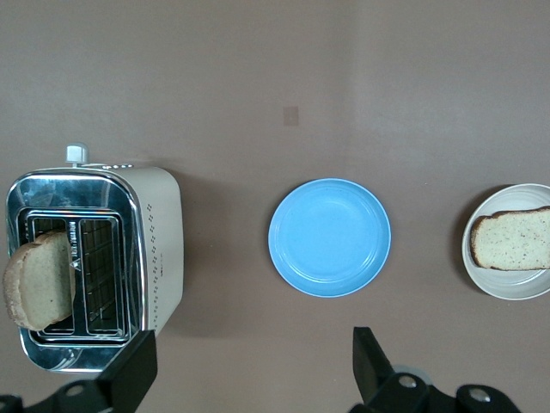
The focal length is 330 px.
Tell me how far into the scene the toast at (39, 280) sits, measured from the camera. 14.1in
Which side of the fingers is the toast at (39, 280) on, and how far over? Left 9.8in
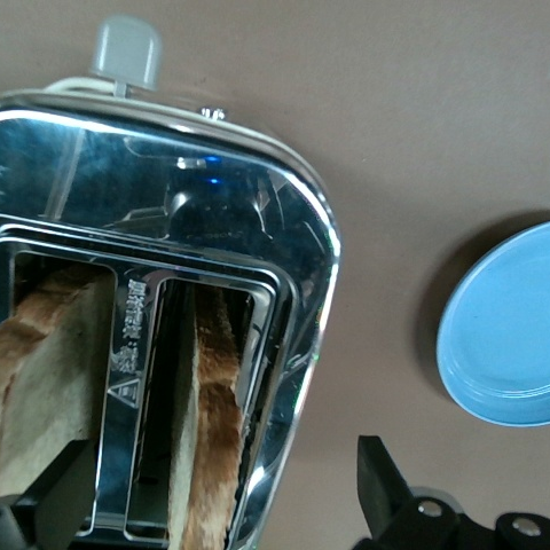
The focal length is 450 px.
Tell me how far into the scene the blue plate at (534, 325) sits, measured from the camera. 15.2in
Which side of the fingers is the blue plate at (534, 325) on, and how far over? Right 10.0in
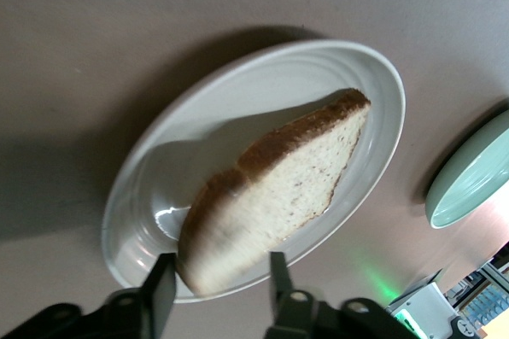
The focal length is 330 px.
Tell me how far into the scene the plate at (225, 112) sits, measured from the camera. 6.6in
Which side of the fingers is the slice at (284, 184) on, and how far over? Right 1.2in
